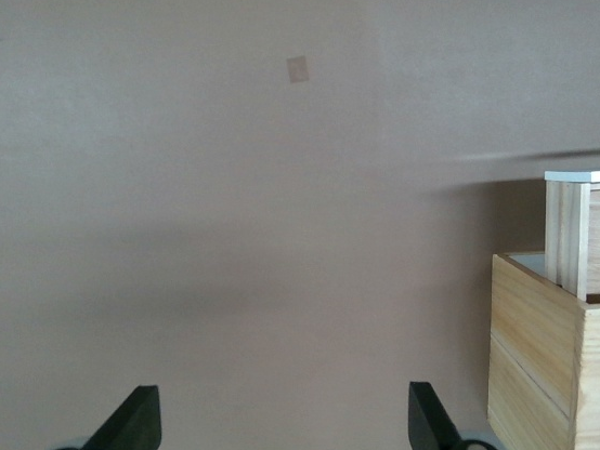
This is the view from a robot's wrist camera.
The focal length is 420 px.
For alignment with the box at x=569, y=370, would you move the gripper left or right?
right
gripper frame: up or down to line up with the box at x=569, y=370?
down
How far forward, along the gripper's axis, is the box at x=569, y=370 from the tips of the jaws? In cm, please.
21.5 cm
